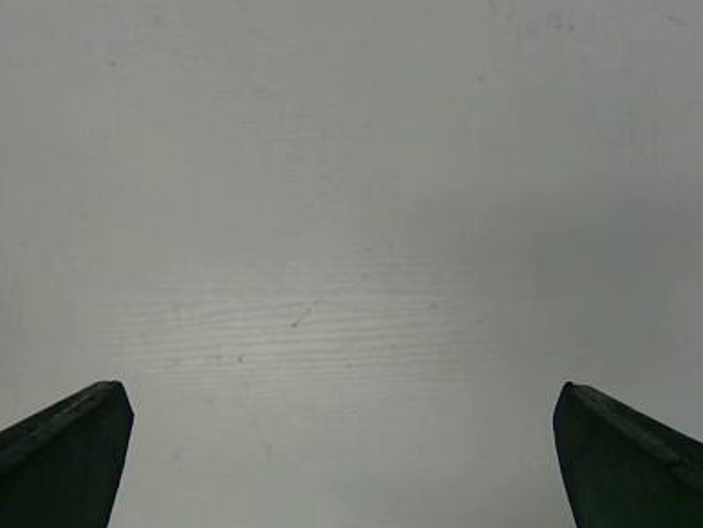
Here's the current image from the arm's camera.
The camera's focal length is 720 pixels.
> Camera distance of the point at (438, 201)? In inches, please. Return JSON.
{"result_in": 15.4}
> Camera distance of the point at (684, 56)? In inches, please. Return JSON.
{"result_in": 15.3}
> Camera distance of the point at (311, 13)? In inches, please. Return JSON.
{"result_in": 16.8}
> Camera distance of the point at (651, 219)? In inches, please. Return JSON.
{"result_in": 14.7}
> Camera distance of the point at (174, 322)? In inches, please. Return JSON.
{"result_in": 15.7}
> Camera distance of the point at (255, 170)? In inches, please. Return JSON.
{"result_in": 16.2}
